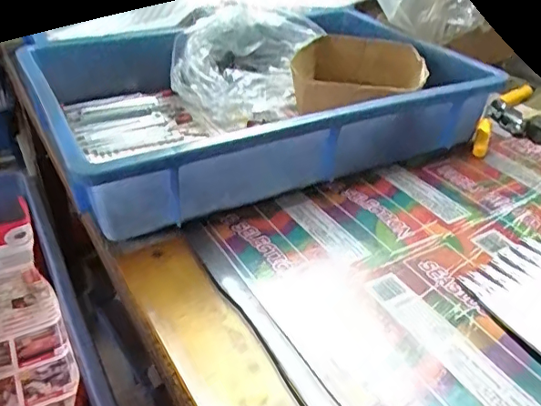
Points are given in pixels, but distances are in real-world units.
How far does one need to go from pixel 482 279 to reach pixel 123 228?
27.4 centimetres

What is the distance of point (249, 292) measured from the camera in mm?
369

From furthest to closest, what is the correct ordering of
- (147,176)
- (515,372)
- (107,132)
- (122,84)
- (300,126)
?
1. (122,84)
2. (107,132)
3. (300,126)
4. (147,176)
5. (515,372)

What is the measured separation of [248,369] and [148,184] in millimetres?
149

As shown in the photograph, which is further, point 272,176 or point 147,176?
point 272,176

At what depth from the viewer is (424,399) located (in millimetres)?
307

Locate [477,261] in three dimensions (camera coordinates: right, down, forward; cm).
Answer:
(16.1, 4.6, 41.0)

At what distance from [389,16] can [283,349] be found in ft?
1.478

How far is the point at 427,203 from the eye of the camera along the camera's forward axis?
472 millimetres

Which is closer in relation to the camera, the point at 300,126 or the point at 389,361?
the point at 389,361

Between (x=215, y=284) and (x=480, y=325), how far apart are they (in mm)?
184

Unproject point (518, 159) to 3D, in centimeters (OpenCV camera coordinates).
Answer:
(25.5, -4.4, 54.1)

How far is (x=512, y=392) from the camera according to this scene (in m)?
0.314

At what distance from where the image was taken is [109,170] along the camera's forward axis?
1.149 ft

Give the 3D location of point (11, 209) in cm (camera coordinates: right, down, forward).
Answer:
(-31.1, 0.8, 63.3)

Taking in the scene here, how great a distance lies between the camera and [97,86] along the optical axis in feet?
1.892

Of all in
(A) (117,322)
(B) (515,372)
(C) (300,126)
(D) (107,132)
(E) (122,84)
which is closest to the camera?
(B) (515,372)

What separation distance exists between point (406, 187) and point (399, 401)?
232mm

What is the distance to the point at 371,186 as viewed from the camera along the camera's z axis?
490mm

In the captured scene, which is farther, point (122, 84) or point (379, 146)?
point (122, 84)

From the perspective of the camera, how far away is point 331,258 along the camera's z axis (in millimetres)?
408

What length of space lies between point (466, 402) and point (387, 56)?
0.419 meters

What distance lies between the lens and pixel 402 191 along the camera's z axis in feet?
1.587
